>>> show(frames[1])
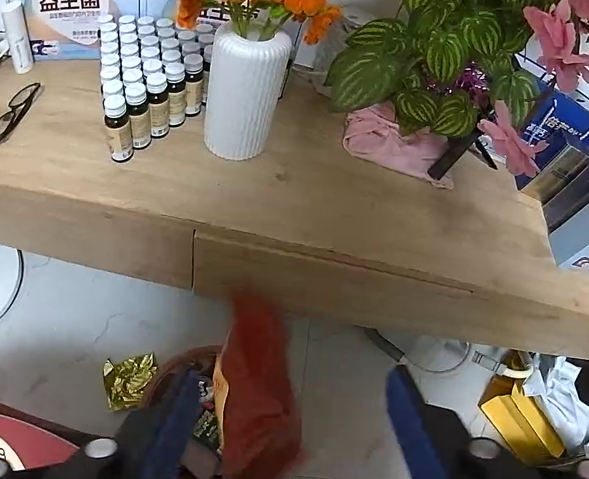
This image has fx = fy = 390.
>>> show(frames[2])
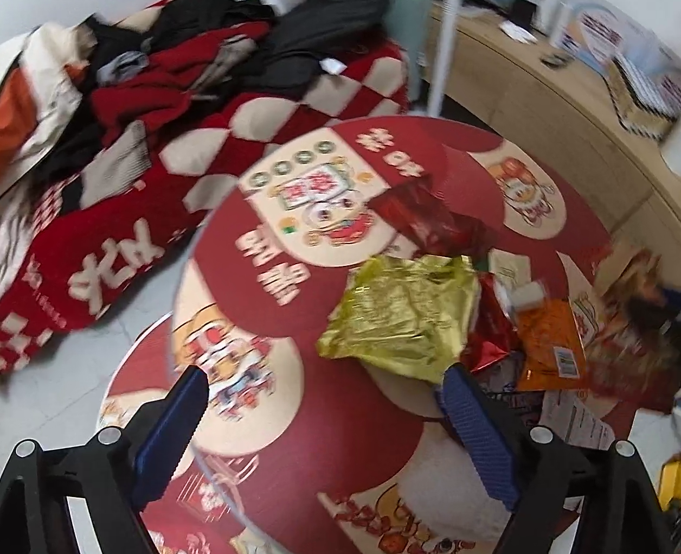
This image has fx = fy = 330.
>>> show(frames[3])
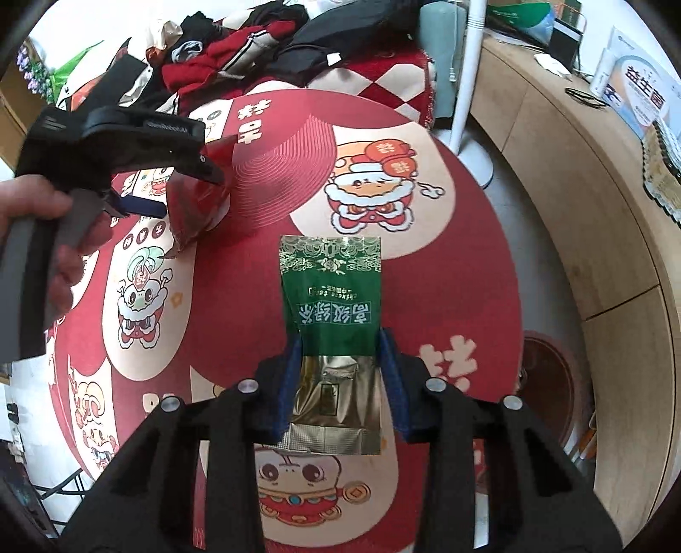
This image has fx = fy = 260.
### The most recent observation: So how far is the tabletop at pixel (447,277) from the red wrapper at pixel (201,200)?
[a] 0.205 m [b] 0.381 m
a

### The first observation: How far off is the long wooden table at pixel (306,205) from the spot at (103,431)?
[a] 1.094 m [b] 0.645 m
b

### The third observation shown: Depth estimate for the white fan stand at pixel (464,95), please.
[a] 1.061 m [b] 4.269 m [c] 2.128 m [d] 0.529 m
d

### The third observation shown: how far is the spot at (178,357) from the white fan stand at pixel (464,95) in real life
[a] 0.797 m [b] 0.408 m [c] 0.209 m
a

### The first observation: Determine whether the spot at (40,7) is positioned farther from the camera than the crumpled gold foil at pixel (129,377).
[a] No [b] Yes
a

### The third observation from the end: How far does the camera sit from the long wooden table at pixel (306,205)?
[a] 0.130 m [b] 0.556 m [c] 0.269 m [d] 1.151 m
b

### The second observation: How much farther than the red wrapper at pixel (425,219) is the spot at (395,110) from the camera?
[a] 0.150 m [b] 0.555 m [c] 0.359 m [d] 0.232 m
b

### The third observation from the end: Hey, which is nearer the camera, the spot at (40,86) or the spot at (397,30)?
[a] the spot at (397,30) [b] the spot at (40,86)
a

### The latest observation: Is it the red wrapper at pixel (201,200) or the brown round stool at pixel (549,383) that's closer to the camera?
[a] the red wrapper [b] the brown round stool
a

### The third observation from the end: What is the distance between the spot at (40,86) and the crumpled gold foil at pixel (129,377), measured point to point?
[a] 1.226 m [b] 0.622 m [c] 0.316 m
b

